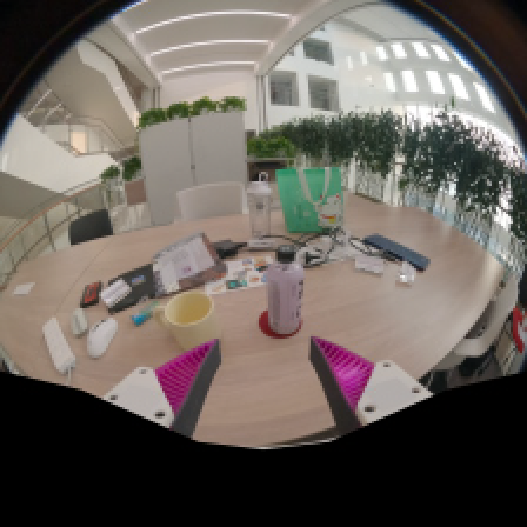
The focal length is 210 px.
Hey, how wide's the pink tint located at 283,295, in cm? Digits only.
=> 5.2
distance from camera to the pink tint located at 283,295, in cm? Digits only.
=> 31.7
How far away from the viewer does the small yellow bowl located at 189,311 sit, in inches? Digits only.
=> 15.5
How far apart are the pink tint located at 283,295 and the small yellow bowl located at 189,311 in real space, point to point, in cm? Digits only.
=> 20.6
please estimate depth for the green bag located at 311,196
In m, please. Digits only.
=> 0.753
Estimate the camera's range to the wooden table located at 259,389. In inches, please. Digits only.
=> 11.2
